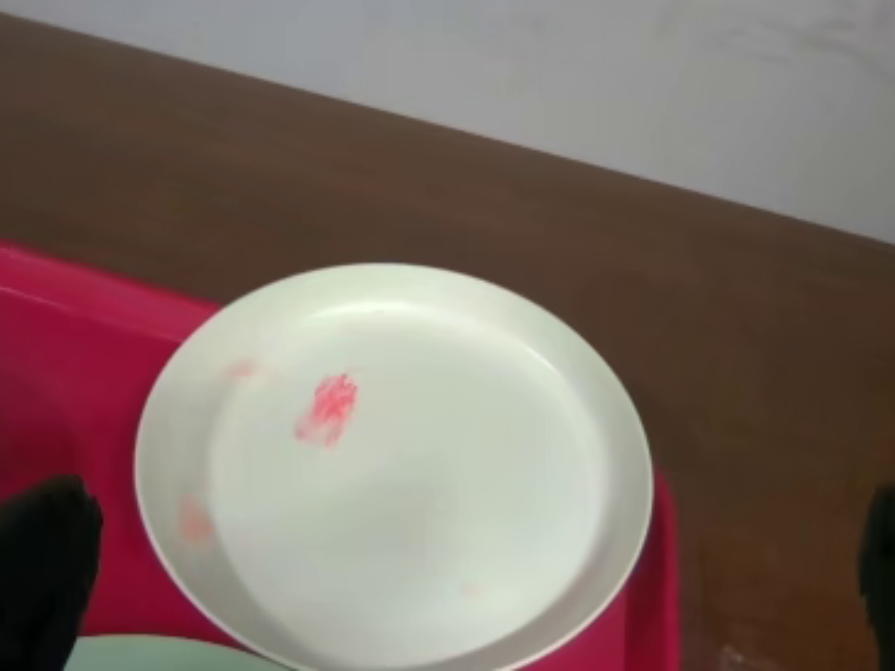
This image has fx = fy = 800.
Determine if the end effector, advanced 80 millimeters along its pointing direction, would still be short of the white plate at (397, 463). Yes
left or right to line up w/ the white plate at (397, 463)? Left!
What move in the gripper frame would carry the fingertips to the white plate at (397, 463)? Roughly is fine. Shift 1 inch to the left, 6 inches down and 7 inches forward.
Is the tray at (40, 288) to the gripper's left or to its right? Easy: left.
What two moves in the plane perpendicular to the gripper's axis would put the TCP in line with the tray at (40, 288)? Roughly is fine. Aligning the claw with the tray at (40, 288) in the gripper's own frame takes 8 inches left and 4 inches down.
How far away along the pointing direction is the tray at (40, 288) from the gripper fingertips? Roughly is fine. Approx. 10 inches.
